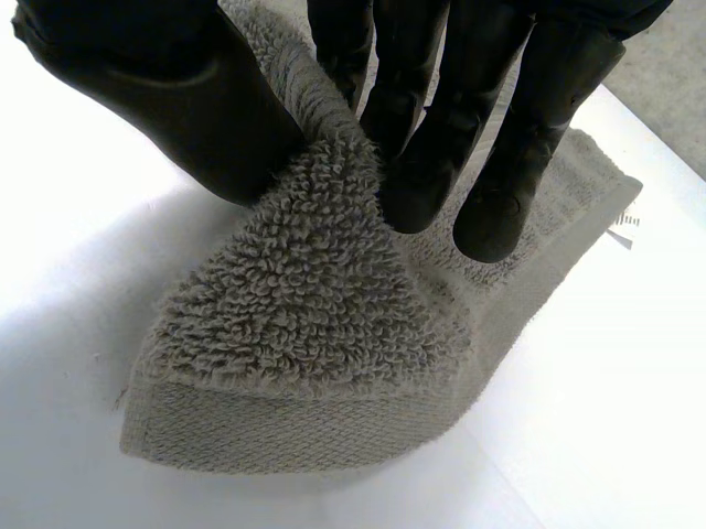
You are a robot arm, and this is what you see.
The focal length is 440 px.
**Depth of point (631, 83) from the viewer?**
approximately 52.4 cm

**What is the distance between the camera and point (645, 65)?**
approximately 50.9 cm

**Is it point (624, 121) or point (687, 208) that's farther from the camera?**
point (624, 121)

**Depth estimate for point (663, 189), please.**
approximately 42.0 cm

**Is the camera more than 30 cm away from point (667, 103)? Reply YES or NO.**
YES

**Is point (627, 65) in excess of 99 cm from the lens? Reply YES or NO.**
NO

